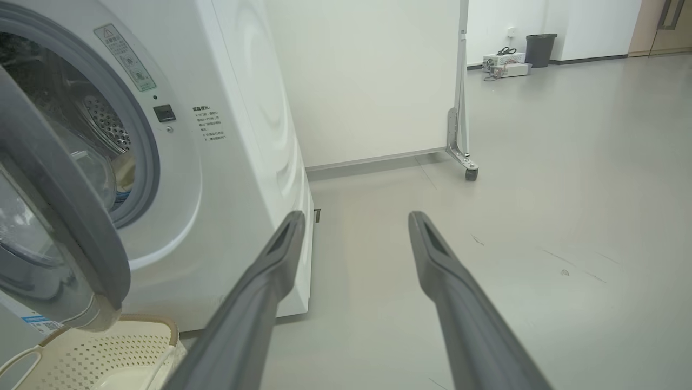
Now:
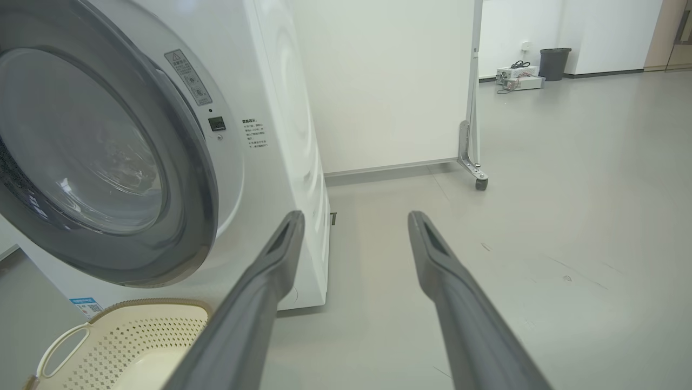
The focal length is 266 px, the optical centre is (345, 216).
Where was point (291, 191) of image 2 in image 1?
[259, 189]
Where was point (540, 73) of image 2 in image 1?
[527, 60]
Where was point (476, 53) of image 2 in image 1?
[463, 35]
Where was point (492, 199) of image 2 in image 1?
[483, 190]
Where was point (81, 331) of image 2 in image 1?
[31, 356]
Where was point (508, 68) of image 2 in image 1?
[494, 55]
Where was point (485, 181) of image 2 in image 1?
[476, 171]
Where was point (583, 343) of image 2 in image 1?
[585, 345]
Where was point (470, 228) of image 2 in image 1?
[461, 222]
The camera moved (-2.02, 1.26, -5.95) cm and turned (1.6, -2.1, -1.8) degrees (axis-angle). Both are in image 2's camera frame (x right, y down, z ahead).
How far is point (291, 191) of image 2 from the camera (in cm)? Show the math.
Same point in image 1: (259, 189)
Lens distortion: small
With the camera's turn undone = (259, 189) rotated by (-1.6, 2.1, 1.8) degrees = (271, 194)
Shift in x = 271 - 291 = -20 px
Pixels from centre = 271 - 345 = -74 px
Depth = (focal length · move right - pixels from centre · move ahead) / shift = (266 · (-2.02) - (-74) · (-5.95)) / (-20) = (-537.32 - 440.3) / (-20) = -977.62 / (-20) = 48.9 cm
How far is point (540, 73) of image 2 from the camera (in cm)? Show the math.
Same point in image 1: (527, 60)
Lens distortion: too large to triangulate
Estimated depth ≈ 304.5 cm
